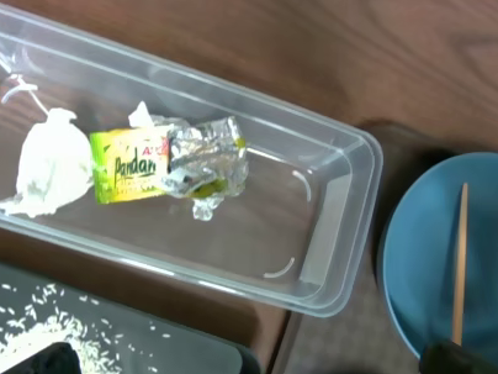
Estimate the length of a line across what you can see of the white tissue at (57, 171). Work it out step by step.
True span: about 5.5 cm
Edge pixels: (22, 156), (89, 186)
Span in pixels = sqrt((89 - 22)^2 + (186 - 156)^2) = 73 px
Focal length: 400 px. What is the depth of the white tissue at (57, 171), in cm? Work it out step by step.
Distance from the camera = focal length * true span / span in pixels = 400 * 5.5 / 73 = 30.1 cm
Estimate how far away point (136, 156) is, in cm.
30.8
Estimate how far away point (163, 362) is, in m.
0.339
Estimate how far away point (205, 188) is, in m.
0.241
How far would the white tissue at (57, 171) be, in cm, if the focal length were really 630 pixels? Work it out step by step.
Distance from the camera = focal length * true span / span in pixels = 630 * 5.5 / 73 = 47.5 cm
